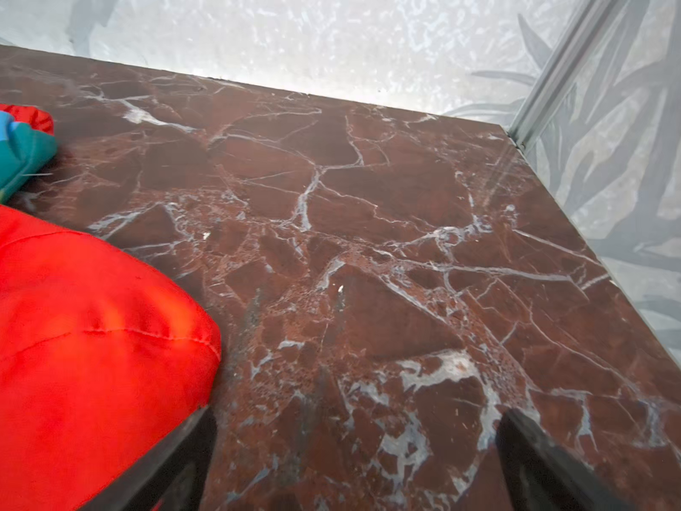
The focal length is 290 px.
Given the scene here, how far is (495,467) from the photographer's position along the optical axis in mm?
145

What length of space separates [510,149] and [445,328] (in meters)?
0.291

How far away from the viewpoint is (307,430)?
0.144 meters

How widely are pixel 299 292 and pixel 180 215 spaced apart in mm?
106

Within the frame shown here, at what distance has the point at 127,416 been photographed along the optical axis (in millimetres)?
122

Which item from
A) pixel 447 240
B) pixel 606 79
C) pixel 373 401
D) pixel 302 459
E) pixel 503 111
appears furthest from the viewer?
pixel 503 111

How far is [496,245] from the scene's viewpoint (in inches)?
9.85

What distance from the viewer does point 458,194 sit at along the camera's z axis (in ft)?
0.948

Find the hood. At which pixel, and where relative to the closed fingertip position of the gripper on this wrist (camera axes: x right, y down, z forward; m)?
(65,354), offset (-0.121, -0.011, 0.035)

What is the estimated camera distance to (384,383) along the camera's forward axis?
163 mm

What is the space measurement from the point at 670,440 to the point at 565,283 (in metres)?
0.108

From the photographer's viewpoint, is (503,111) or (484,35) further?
(503,111)

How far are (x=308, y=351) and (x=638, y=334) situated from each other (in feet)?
0.829

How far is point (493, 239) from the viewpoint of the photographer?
254mm

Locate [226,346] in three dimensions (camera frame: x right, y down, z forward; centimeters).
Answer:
(-6.4, 4.8, 16.5)

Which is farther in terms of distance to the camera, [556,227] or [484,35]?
[484,35]

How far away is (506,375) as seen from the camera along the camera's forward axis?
176 mm

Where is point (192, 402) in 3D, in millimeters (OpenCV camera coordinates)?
(-68, 63, 135)
